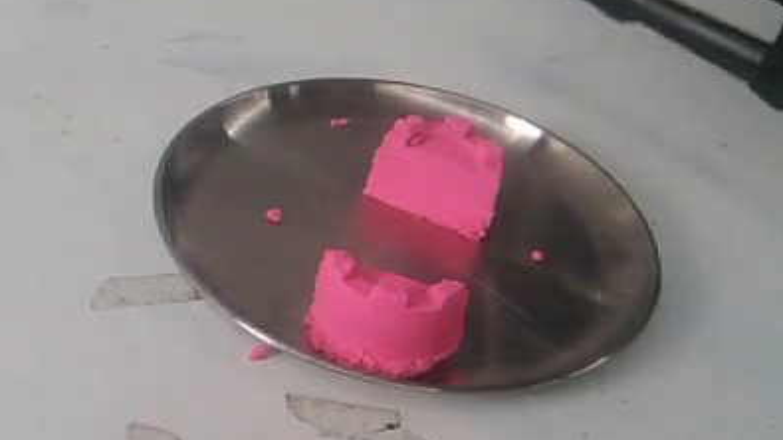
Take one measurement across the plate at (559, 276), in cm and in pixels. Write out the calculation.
True size ≈ 25.5 cm
Edges: (155, 193), (659, 277)
Apparent size = √((659 − 155)² + (277 − 193)²) = 511 px
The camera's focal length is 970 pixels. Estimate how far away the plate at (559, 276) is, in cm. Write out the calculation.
Depth = focal length × true size ÷ apparent size = 970 × 25.5 ÷ 511 = 48.4 cm
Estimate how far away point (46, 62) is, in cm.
58.8
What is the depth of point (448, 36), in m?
0.696
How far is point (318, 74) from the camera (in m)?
0.631
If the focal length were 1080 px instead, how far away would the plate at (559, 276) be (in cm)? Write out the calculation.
Depth = focal length × true size ÷ apparent size = 1080 × 25.5 ÷ 511 = 53.9 cm
